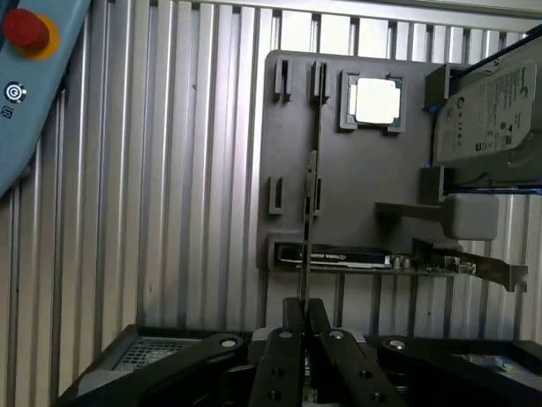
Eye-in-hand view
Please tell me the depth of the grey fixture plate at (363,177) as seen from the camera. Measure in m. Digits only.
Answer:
0.338
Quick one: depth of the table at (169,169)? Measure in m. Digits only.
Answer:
0.334
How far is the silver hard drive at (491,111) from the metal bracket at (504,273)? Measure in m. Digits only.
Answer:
0.121
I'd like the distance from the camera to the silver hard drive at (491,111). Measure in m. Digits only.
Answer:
0.260
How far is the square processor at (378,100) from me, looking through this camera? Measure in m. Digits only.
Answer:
0.325
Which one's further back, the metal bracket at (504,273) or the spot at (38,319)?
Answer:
spot at (38,319)
